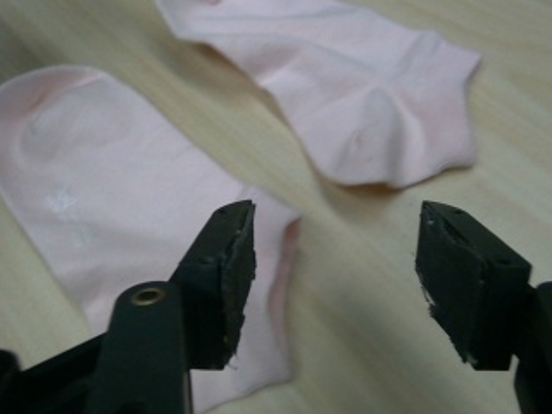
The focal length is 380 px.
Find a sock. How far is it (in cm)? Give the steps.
Location: (112, 190)
Endpoints: (83, 311), (203, 153)
Size in pixels = sqrt((203 - 83)^2 + (311 - 153)^2) = 198 px
True size: about 8.2 cm
Depth = focal length * true size / size in pixels = 380 * 8.2 / 198 = 15.7 cm
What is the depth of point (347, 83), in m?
0.171
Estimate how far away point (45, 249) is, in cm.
16.2
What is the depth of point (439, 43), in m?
0.177
